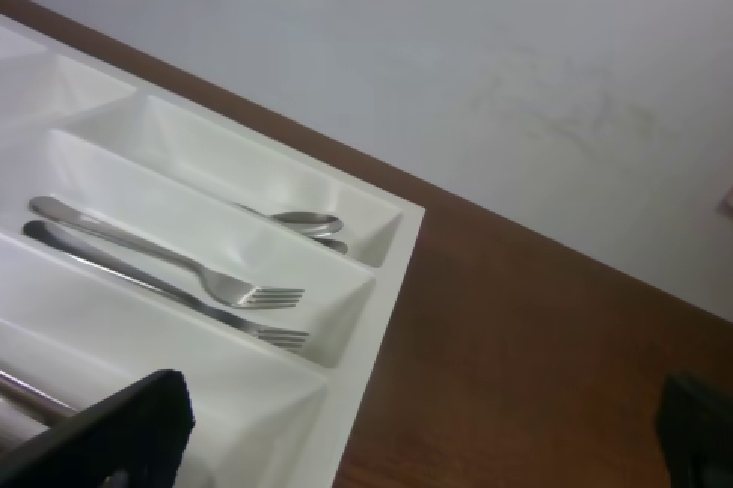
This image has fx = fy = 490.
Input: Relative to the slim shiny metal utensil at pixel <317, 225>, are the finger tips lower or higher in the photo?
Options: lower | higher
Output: lower
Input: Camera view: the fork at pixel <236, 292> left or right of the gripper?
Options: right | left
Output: left
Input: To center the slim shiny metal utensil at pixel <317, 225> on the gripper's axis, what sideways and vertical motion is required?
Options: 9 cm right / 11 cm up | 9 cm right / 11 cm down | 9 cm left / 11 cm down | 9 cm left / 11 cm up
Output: 9 cm left / 11 cm down
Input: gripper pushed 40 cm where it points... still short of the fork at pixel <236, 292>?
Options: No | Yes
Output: No
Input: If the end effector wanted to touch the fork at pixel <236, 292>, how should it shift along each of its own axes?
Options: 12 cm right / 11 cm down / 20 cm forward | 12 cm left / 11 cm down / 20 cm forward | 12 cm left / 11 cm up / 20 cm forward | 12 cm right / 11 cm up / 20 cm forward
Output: 12 cm left / 11 cm down / 20 cm forward
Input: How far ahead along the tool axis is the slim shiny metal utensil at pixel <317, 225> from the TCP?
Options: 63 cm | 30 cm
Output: 30 cm
